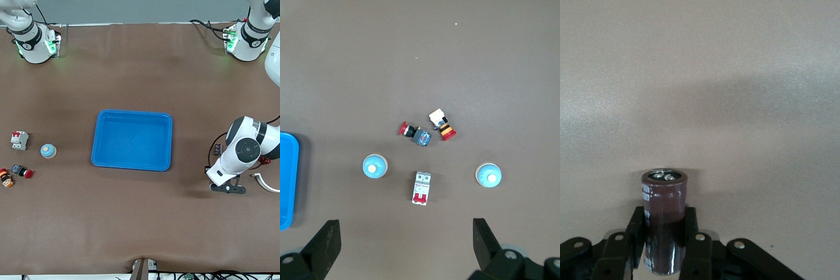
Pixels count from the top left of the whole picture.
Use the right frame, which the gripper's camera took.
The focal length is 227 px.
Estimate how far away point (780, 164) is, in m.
0.157
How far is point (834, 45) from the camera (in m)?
0.144
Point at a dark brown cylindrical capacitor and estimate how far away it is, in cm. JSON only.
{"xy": [664, 210], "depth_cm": 13.2}
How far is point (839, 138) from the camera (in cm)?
15.3
